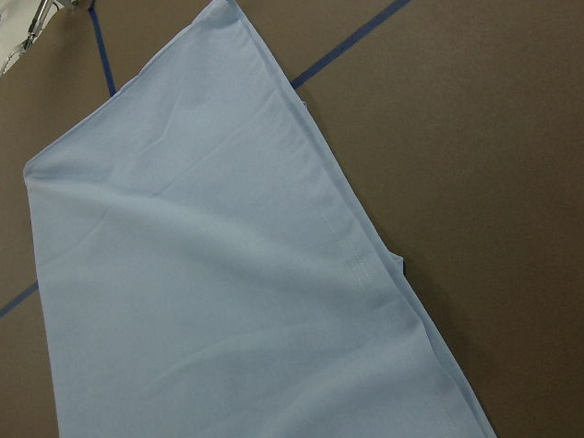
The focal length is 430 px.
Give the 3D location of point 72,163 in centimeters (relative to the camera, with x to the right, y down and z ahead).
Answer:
(-26.0, -6.6, 50.7)

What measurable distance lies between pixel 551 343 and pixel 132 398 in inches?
12.75

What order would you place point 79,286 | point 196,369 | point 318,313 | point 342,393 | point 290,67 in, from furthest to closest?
point 79,286 > point 290,67 > point 196,369 > point 318,313 > point 342,393

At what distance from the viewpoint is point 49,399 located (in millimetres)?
419

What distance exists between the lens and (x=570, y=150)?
0.26 m

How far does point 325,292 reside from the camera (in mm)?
308

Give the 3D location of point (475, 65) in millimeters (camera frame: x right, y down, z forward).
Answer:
(131, -110, 304)

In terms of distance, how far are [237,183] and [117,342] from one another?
0.609 feet

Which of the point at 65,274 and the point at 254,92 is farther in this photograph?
the point at 65,274

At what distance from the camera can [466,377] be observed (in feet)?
0.83

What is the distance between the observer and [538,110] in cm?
27.5

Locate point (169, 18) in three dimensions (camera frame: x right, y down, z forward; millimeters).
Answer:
(-144, -236, 502)

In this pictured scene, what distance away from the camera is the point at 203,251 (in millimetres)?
375

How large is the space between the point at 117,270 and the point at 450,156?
0.32 metres

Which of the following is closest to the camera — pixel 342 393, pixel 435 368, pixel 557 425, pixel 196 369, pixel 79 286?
pixel 557 425

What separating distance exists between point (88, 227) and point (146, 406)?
205 mm

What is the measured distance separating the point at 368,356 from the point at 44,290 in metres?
0.37

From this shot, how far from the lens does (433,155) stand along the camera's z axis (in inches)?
11.83

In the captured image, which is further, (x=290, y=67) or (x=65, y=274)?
(x=65, y=274)

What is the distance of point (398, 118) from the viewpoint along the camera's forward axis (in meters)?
0.32

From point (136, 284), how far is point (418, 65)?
313 mm

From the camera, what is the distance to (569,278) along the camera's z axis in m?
0.24
